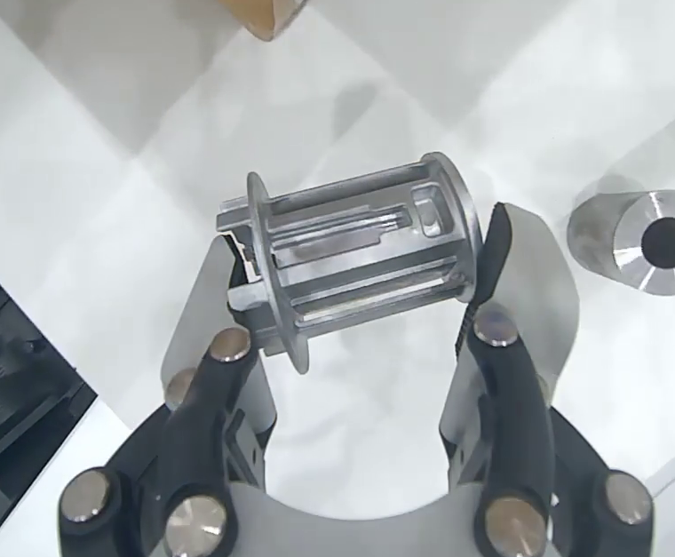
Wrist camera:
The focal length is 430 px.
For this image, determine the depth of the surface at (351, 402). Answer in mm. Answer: Approx. 230 millimetres
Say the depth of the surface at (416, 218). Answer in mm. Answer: Approx. 104 millimetres
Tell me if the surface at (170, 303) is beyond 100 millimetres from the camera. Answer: Yep
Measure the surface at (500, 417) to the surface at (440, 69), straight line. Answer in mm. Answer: Approx. 174 millimetres
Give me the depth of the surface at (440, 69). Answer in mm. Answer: Approx. 195 millimetres
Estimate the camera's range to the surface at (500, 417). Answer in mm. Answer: Approx. 73 millimetres
